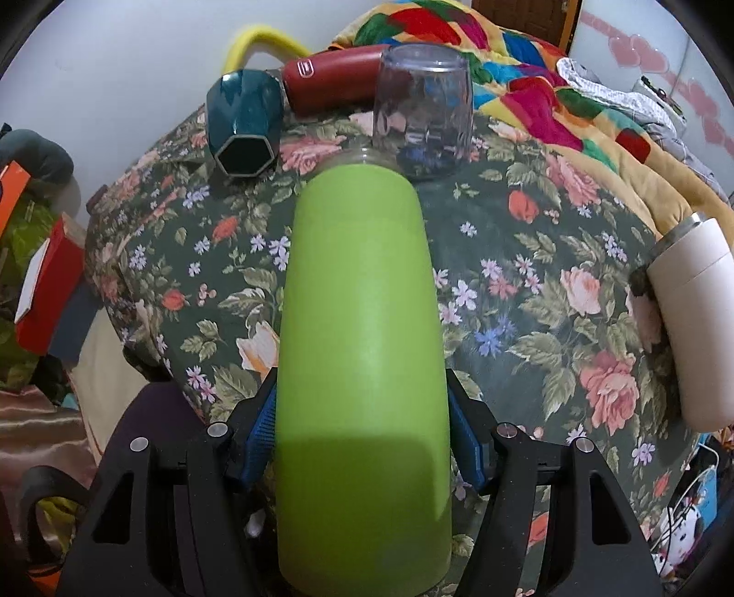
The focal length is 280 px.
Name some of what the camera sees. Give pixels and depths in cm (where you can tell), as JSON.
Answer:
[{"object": "lime green cup", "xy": [363, 345], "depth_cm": 8.1}, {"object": "white cup", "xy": [692, 317]}, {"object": "floral bedspread", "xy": [528, 257], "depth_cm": 15.0}]

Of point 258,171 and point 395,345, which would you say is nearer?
point 395,345

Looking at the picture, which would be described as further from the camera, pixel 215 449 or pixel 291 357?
pixel 291 357

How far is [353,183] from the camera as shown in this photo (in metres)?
0.104

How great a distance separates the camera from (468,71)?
12.0 cm

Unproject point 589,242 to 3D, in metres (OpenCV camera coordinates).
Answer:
(0.166, -0.044, 0.150)

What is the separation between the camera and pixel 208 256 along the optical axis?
0.176 metres

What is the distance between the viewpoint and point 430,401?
0.263ft

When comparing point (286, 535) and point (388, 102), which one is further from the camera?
point (388, 102)

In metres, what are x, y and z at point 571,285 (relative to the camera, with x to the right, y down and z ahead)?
(0.134, -0.011, 0.141)

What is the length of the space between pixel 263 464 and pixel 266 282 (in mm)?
110

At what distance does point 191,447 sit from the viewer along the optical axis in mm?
63

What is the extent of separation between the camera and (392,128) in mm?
158

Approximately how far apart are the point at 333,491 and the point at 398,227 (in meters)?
0.089

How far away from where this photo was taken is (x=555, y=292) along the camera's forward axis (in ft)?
0.460

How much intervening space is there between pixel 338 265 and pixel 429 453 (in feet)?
0.214

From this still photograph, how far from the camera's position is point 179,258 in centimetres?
18.1

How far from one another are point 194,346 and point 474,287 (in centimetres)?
16.7
